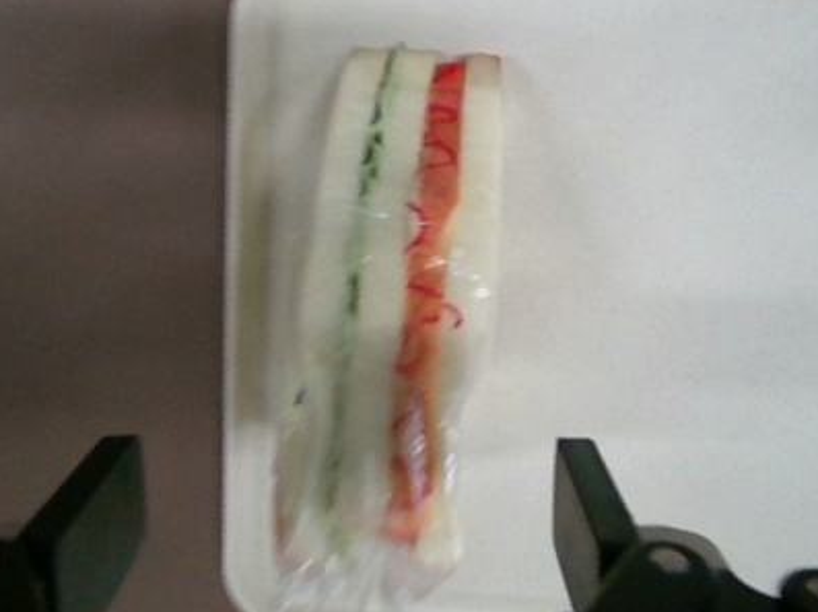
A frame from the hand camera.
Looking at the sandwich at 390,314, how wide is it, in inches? 1.9 inches
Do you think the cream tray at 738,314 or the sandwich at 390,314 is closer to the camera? the sandwich
